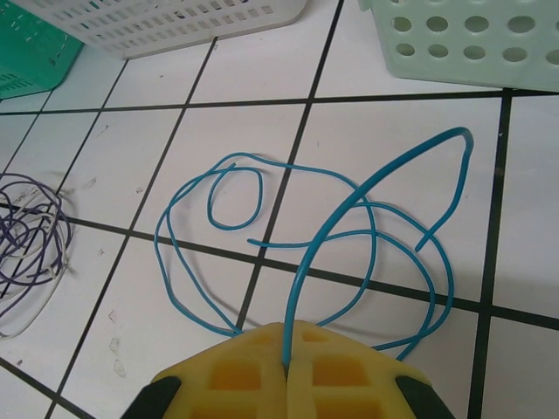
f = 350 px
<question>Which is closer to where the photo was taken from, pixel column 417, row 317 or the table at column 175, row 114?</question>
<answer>pixel column 417, row 317</answer>
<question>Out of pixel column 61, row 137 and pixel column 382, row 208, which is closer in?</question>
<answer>pixel column 382, row 208</answer>
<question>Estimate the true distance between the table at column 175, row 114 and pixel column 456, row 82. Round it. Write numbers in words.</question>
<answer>seven inches</answer>
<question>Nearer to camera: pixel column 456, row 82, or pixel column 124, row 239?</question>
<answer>pixel column 456, row 82</answer>
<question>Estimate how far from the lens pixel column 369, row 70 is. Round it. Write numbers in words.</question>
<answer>eight inches</answer>
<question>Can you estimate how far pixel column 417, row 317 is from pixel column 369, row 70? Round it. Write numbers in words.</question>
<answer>five inches</answer>
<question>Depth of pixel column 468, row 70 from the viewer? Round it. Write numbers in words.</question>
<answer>six inches</answer>
